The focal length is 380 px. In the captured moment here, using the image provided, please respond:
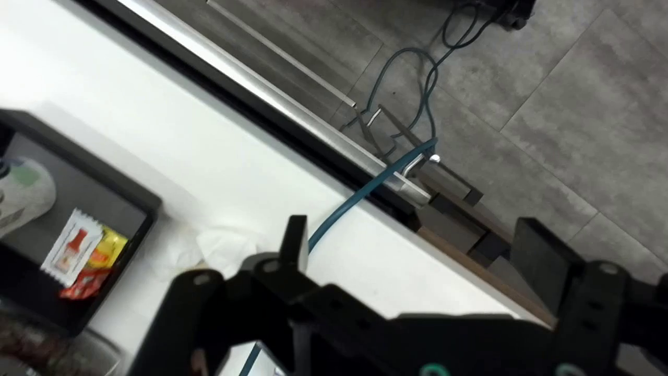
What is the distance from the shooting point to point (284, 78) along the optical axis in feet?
4.363

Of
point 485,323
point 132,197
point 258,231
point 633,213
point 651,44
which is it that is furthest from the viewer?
point 633,213

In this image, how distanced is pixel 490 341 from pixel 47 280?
0.534 meters

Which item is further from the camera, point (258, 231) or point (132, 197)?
point (258, 231)

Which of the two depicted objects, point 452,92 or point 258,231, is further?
point 452,92

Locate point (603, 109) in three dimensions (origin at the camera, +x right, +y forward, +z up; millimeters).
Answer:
(882, 1268, 266)

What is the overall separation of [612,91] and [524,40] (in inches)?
13.36

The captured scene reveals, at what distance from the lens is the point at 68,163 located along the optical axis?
399 millimetres

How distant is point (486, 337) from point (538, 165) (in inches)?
56.12

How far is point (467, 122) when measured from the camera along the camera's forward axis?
1.310 metres

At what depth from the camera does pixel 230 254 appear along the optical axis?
0.456 m

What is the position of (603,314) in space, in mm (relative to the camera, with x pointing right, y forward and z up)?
(61, 88, -29)

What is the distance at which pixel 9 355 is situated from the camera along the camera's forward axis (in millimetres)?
453

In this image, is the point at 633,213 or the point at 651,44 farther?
the point at 633,213

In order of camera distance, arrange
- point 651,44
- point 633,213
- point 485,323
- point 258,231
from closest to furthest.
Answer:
1. point 485,323
2. point 258,231
3. point 651,44
4. point 633,213

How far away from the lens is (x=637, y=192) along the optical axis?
1.348 meters

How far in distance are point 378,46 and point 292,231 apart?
124.8 centimetres

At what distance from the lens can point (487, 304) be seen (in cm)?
46.0

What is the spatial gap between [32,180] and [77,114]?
8.4cm

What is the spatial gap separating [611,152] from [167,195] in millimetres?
1432

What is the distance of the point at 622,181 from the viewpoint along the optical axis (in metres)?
1.340

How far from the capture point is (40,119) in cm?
42.9

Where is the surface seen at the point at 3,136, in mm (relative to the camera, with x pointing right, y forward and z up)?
(-352, 406, 56)
